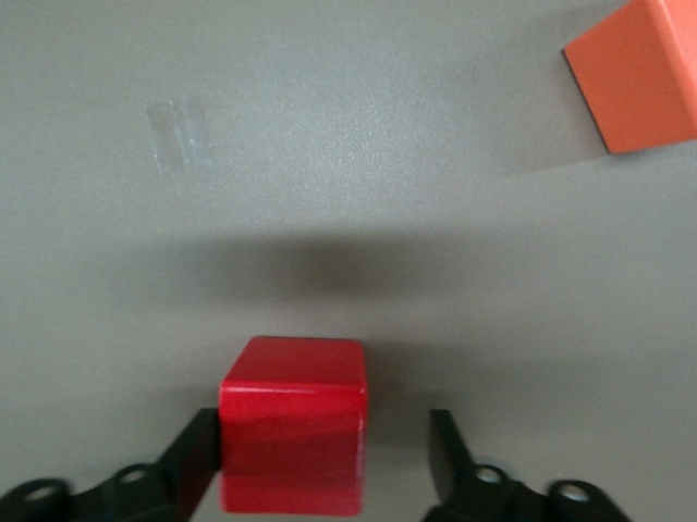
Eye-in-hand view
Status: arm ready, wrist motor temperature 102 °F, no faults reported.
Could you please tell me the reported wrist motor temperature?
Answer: 102 °F
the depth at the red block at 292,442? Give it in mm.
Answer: 144 mm
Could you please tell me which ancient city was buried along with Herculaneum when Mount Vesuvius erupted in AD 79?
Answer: Pompeii was buried by the eruption of Mount Vesuvius in AD 79.
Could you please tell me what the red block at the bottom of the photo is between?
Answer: The two black gripper fingers
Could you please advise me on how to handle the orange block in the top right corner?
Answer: Move the camera so the whole block is in view before trying to grasp it.
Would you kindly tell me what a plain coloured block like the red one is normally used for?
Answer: Stacking, building or sorting
